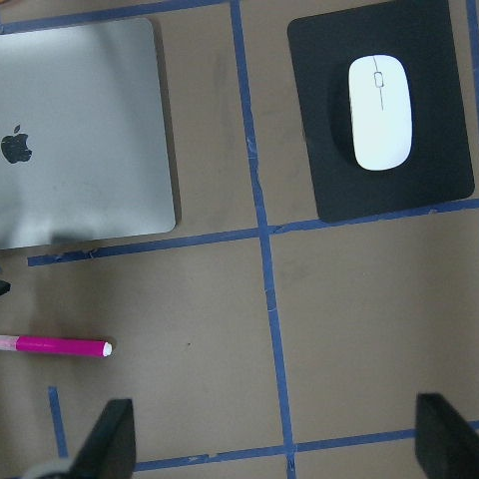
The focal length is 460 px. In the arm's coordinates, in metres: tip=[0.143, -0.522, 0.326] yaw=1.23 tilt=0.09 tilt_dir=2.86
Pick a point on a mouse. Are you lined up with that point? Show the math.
Mouse: pixel (378, 84)
Where the gripper would land: (252, 288)
Gap right in the image ≈ 0.126 m
Gap up in the image ≈ 0.201 m
Image right, in the arm's axes = (cos(yaw), sin(yaw)) = (cos(1.23), sin(1.23)) = (0.334, 0.942)
Image up, in the arm's axes = (-sin(yaw), cos(yaw)) = (-0.942, 0.334)
Move = gap right * image right + gap up * image up = 0.126 * (0.334, 0.942) + 0.201 * (-0.942, 0.334) = (-0.147, 0.186) m
Goal = tip + move = (0.143, -0.522) + (-0.147, 0.186) = (-0.004, -0.336) m
Length of the move = sqrt((-0.147)^2 + 0.186^2) = 0.237 m
Lined up (within 0.02 m)? 0.237 >= 0.02, so no
